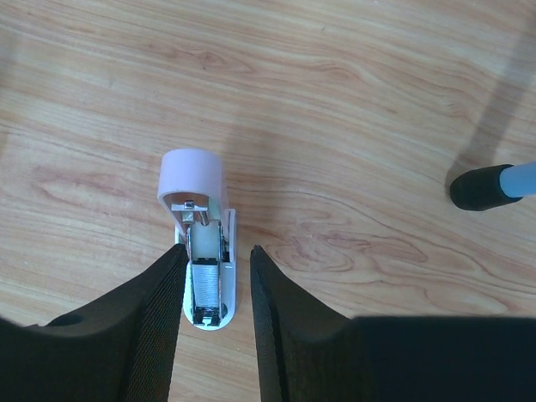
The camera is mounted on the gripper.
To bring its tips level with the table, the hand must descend five centimetres.
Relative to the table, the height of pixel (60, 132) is zero centimetres.
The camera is nineteen centimetres above the table.
